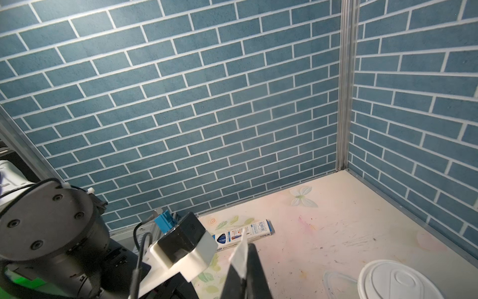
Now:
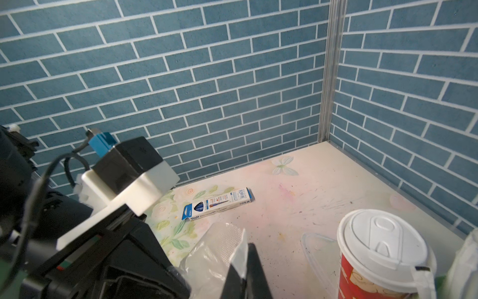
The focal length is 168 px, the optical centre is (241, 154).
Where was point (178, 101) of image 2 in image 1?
[203, 139]
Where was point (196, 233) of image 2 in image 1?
[219, 266]
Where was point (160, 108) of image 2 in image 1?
[188, 146]
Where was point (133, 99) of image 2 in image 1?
[165, 140]
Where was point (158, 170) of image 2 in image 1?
[203, 242]
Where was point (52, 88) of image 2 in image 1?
[103, 135]
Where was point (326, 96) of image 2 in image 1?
[342, 127]
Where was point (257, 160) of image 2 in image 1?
[275, 189]
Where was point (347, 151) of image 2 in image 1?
[367, 180]
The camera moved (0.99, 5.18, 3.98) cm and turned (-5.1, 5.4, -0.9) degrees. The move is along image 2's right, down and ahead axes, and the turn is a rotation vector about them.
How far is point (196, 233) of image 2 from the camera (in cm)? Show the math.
In image 1: (219, 266)
Lens distortion: small, but non-square pixels can throw off triangulation
Depth by eye ≈ 44.6 cm
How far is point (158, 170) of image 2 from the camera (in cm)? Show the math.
In image 1: (203, 242)
Lens distortion: small, but non-square pixels can throw off triangulation
Depth by eye ≈ 13.0 cm
